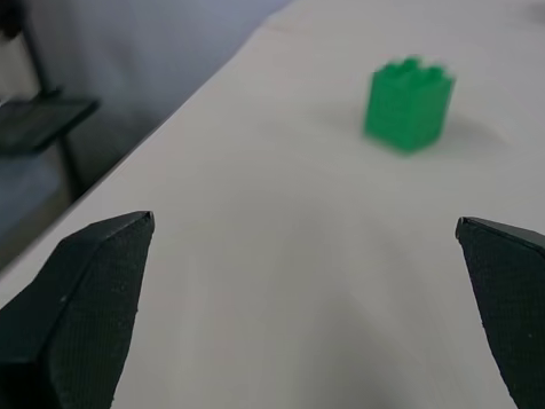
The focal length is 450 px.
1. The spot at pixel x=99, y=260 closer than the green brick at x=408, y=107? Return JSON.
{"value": true}
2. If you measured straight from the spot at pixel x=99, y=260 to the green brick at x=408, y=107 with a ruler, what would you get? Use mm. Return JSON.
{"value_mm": 216}
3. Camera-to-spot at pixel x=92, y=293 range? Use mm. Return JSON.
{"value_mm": 69}
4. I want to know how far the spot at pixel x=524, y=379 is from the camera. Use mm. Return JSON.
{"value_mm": 76}
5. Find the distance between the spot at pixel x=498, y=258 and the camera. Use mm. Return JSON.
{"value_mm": 87}
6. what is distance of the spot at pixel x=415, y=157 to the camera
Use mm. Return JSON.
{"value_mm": 258}
